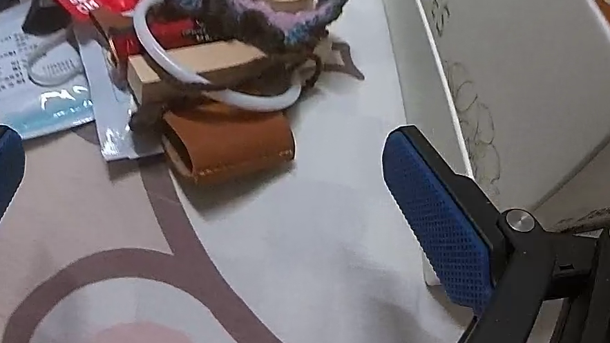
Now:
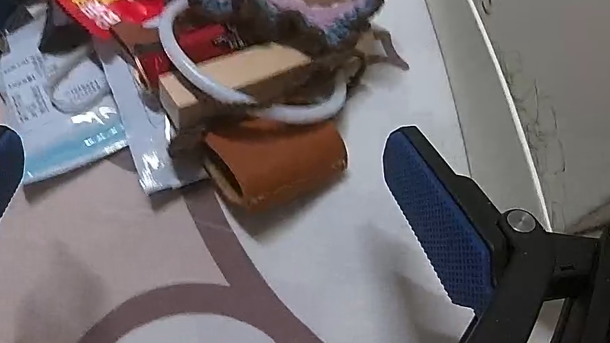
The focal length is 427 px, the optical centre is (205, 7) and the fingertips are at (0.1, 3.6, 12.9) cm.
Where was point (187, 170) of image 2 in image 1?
[145, 144]
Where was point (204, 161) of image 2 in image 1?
[162, 138]
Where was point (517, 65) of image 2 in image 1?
[463, 81]
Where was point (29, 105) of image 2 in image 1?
[7, 76]
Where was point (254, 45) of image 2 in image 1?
[219, 41]
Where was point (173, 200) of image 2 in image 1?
[129, 172]
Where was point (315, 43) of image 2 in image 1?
[273, 40]
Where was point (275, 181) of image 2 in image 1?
[224, 161]
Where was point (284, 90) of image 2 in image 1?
[240, 80]
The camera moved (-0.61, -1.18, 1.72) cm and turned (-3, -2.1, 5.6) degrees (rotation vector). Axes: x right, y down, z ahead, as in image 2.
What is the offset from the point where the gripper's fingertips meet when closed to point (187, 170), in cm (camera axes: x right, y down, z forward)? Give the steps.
In image 1: (145, 144)
Lens distortion: small
Corrected for the turn = (145, 144) rotated by (3, 2.1, -5.6) degrees = (174, 124)
Parallax in y = 124 − 170 = -46 px
Pixels from centre = 124 − 7 = 117 px
Depth = (focal length × move down − pixels from centre × move ahead) / parallax = (427 × (-1.18) − 117 × 1.72) / (-46) = (-503.86 − 201.24) / (-46) = -705.1 / (-46) = 15.3 cm
Right of the camera ≈ -0.7 cm
Down from the camera ≈ 6.1 cm
Offset = (right, down, depth) − fingertips = (-0.7, 6.1, 15.3) − (0.1, 3.6, 12.9) = (-0.8, 2.5, 2.4) cm
Would the fingertips close on that exact spot? no
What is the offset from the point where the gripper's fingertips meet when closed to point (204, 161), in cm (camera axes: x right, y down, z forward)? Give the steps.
In image 1: (162, 138)
Lens distortion: small
Corrected for the turn = (162, 138) rotated by (3, 2.1, -5.6) degrees = (190, 116)
Parallax in y = 116 − 161 = -45 px
Pixels from centre = 116 − 7 = 109 px
Depth = (focal length × move down − pixels from centre × move ahead) / parallax = (427 × (-1.18) − 109 × 1.72) / (-45) = (-503.86 − 187.48) / (-45) = -691.34 / (-45) = 15.4 cm
Right of the camera ≈ 0.0 cm
Down from the camera ≈ 5.8 cm
Offset = (right, down, depth) − fingertips = (0.0, 5.8, 15.4) − (0.1, 3.6, 12.9) = (-0.1, 2.2, 2.5) cm
Would the fingertips close on that exact spot? no
